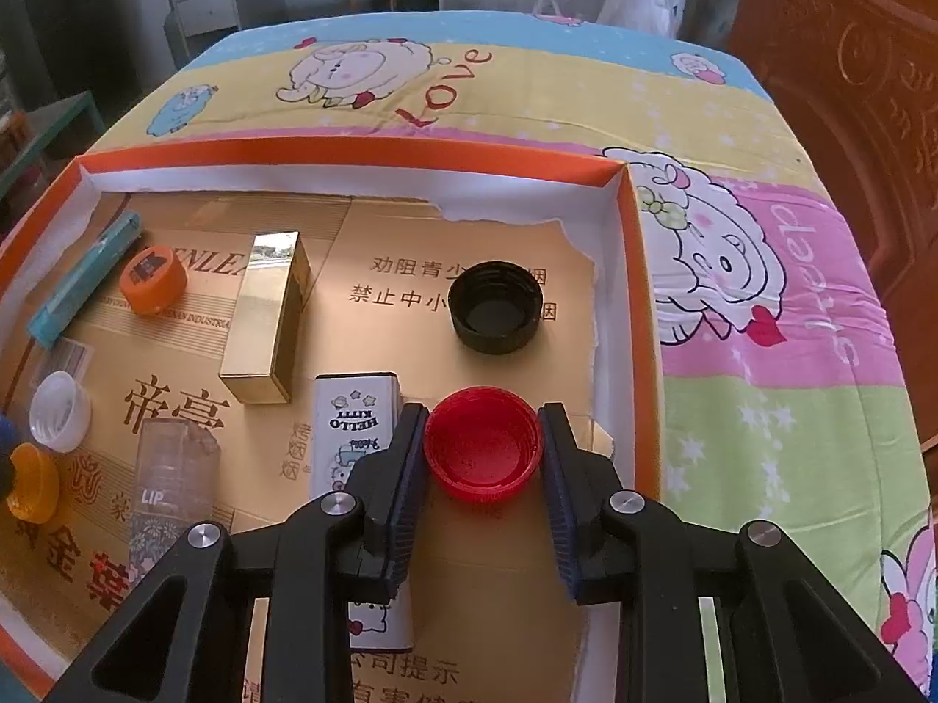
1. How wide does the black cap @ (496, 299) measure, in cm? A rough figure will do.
Just about 3 centimeters.
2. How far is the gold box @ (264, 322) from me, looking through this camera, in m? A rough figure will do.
I'd say 0.13 meters.
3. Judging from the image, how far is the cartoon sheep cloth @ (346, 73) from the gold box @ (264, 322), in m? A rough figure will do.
Somewhere around 0.22 meters.
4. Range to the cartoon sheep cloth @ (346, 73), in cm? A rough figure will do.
Approximately 27 centimeters.
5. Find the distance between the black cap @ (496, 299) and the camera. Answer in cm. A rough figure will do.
15 centimeters.
